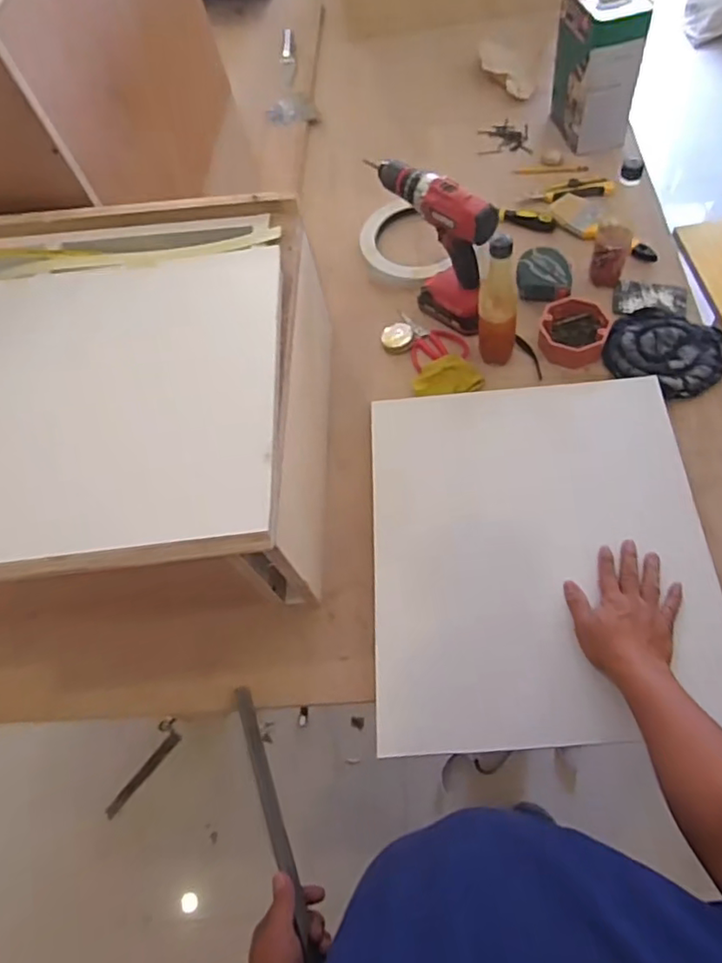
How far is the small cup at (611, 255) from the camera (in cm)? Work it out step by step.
Edge pixels: (616, 223), (604, 288)
True size: about 10.6 cm
Size in the image = sqrt((616 - 604)^2 + (288 - 223)^2) = 66 px
Focal length: about 590 px
Depth = focal length * true size / size in the image = 590 * 10.6 / 66 = 94.8 cm
